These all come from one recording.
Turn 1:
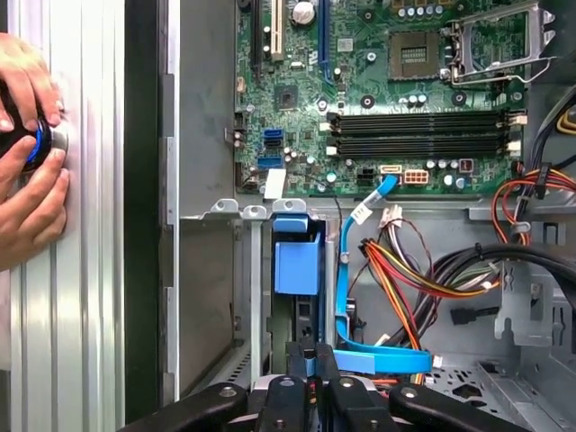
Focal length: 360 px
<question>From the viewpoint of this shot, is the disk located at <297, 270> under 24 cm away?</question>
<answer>Yes</answer>
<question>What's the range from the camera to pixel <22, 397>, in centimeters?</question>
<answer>39.7 cm</answer>
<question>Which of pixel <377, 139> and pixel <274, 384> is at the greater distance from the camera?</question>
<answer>Pixel <377, 139></answer>
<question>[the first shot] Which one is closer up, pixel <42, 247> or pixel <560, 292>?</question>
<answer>Pixel <560, 292></answer>
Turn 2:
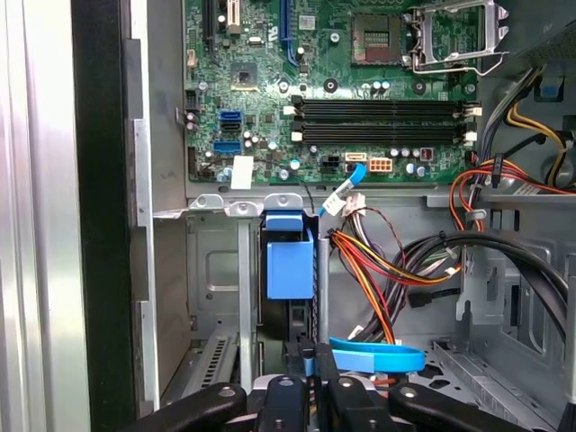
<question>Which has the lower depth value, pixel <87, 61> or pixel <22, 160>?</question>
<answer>Pixel <87, 61></answer>
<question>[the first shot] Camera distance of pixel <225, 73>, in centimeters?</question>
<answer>31.1 cm</answer>
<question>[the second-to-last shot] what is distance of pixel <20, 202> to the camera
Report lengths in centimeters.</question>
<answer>34.5 cm</answer>
